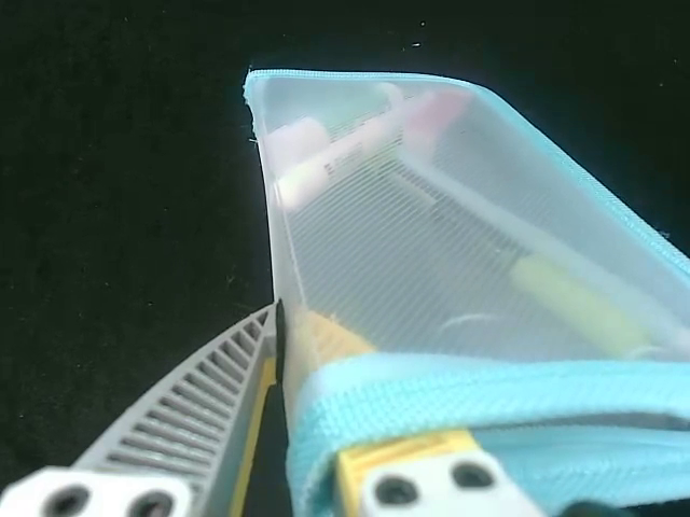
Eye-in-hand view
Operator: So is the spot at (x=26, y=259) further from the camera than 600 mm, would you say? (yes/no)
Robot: No.
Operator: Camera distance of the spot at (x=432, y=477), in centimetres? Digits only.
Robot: 6.9
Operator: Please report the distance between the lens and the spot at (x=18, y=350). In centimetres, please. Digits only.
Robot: 24.3
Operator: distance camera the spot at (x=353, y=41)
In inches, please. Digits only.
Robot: 10.8
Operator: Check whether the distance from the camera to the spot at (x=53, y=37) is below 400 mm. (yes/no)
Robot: Yes.
